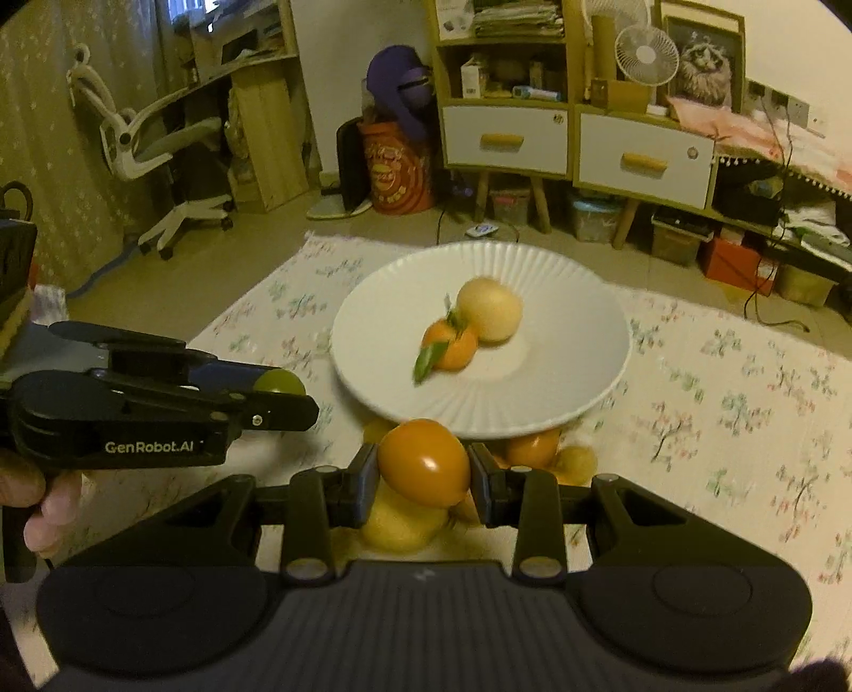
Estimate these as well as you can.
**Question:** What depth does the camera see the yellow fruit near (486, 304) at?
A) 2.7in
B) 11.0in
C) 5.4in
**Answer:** B)

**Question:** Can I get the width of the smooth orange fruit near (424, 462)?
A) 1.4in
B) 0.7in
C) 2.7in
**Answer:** A)

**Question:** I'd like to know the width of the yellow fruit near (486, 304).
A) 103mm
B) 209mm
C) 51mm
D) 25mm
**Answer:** C)

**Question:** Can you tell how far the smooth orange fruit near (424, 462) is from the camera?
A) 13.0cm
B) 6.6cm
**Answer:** A)

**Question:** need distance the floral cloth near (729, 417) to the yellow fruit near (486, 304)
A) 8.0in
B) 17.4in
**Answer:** A)

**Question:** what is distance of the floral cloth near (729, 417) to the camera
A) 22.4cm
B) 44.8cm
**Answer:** A)

